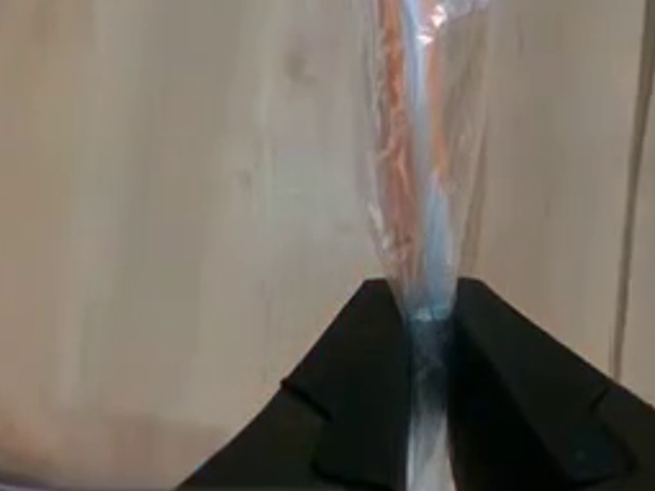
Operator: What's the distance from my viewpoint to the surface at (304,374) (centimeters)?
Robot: 8.0 centimeters
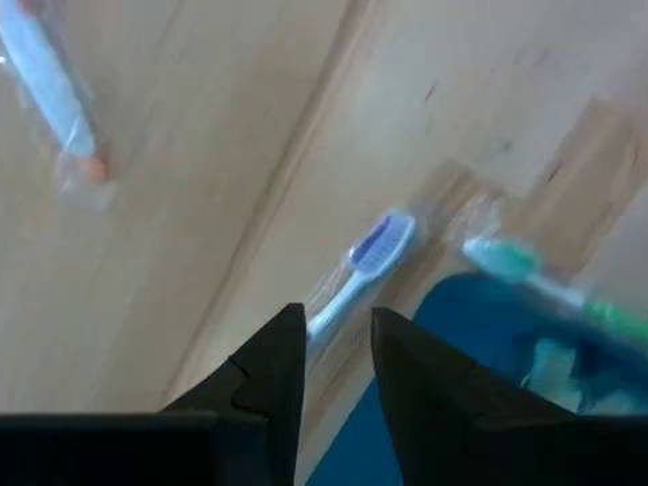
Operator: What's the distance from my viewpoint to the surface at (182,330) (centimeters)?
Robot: 19.0 centimeters
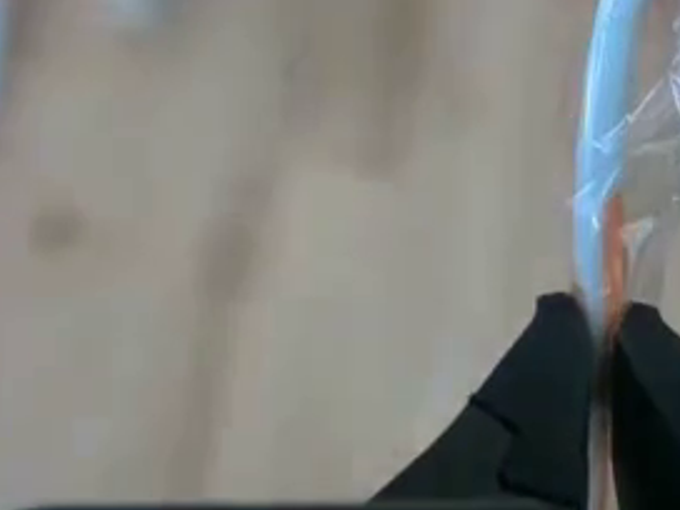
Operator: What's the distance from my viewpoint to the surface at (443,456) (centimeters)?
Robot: 6.7 centimeters
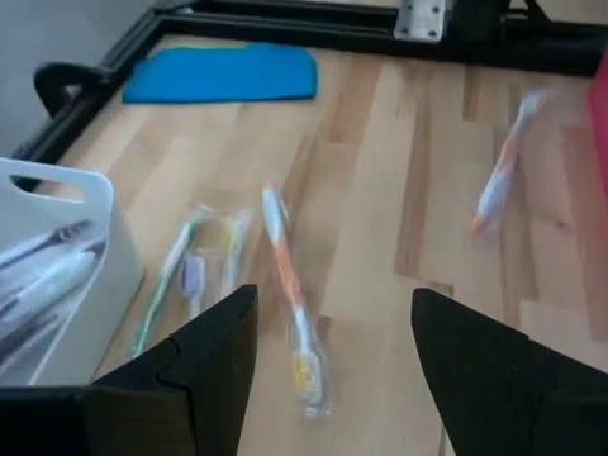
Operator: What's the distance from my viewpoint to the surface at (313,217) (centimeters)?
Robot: 32.8 centimeters
